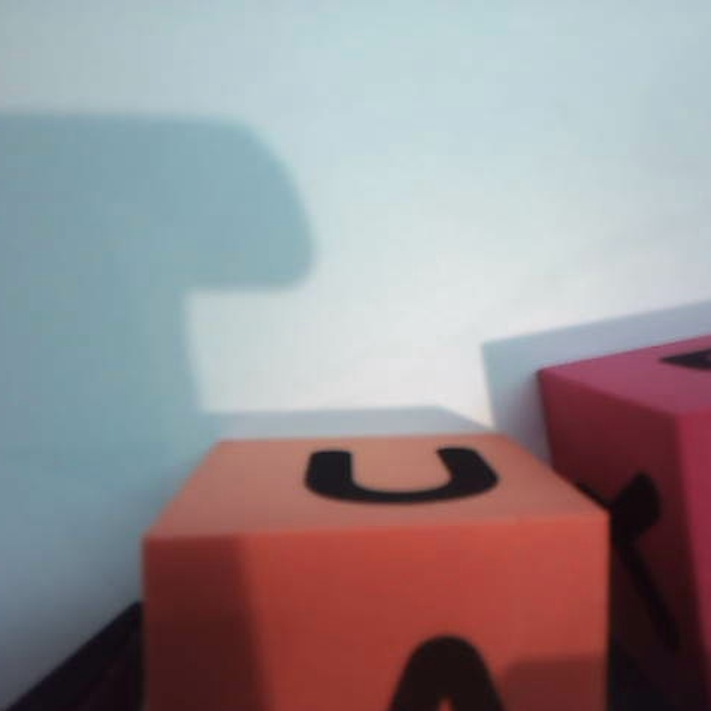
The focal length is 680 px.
Measured at the fingertips, my distance to the orange cube located at x=344, y=575 is 2.4 cm.
